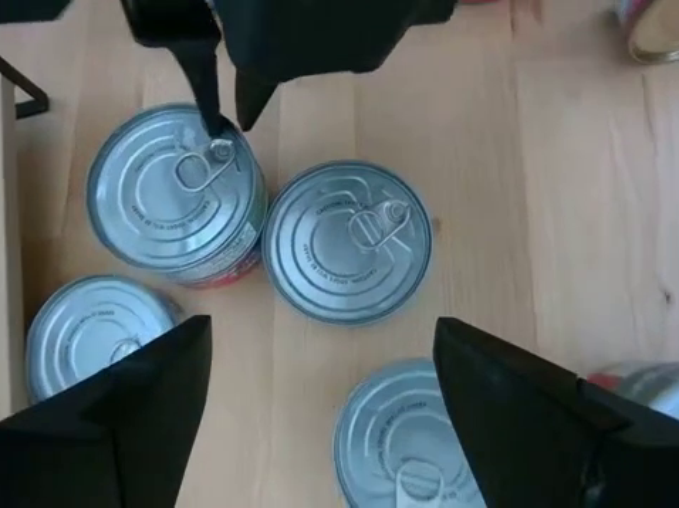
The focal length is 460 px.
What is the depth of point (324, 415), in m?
0.25
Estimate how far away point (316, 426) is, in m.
0.25
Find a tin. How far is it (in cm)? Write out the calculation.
Pixel: (104, 315)
Endpoints: (27, 359), (150, 291)
Apparent span = √((150 − 27)² + (359 − 291)²) = 141 px
Physical span ≈ 7.7 cm
Distance from the camera = focal length × physical span / apparent span = 460 × 7.7 / 141 = 25.1 cm
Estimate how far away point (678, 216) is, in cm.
24.0
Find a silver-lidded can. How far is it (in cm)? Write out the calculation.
Pixel: (347, 233)
Endpoints: (288, 184), (406, 301)
Apparent span = √((406 − 288)² + (301 − 184)²) = 166 px
Physical span ≈ 8.5 cm
Distance from the camera = focal length × physical span / apparent span = 460 × 8.5 / 166 = 23.6 cm
